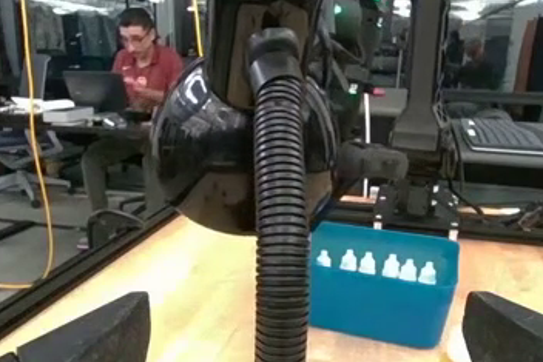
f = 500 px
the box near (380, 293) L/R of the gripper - Right.
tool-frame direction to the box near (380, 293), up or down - Down.
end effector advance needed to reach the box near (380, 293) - 298 millimetres.
